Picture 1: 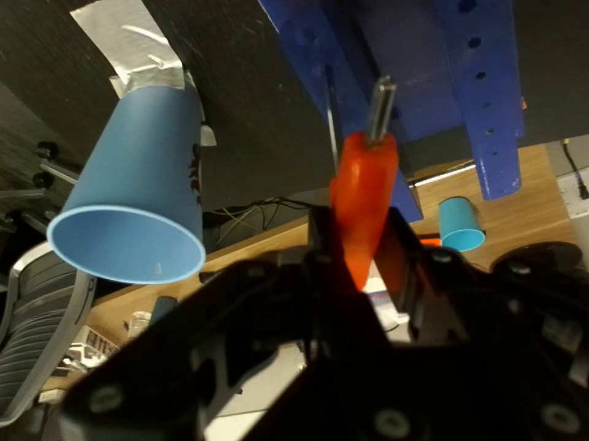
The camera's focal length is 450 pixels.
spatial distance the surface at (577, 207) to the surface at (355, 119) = 120.0 cm
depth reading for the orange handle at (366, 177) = 13.7 cm
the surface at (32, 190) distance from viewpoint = 187.8 cm
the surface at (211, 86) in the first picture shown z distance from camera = 33.1 cm
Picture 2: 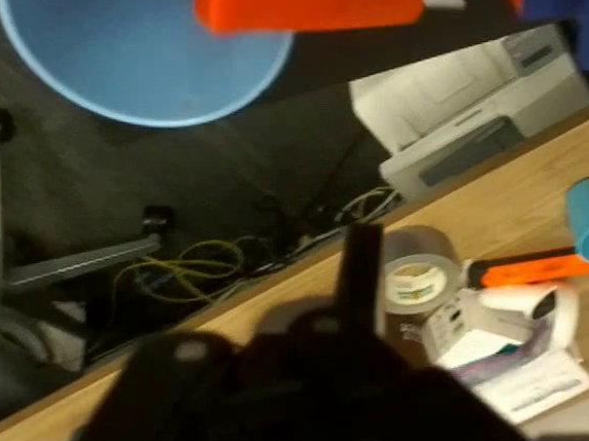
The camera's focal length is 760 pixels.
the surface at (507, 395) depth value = 100.3 cm
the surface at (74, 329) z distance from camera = 198.5 cm
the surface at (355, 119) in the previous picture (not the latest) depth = 25.4 cm
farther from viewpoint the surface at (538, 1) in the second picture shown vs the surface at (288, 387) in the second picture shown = the surface at (538, 1) in the second picture shown
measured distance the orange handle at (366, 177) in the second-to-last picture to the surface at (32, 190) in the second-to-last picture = 207.6 cm
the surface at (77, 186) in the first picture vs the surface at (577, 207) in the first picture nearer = the surface at (77, 186) in the first picture
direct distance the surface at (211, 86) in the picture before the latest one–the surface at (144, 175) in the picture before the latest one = 11.3 cm
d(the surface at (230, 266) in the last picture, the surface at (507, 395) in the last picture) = 103.4 cm
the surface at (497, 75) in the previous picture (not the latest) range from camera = 22.8 cm
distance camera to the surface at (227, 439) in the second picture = 11.3 cm
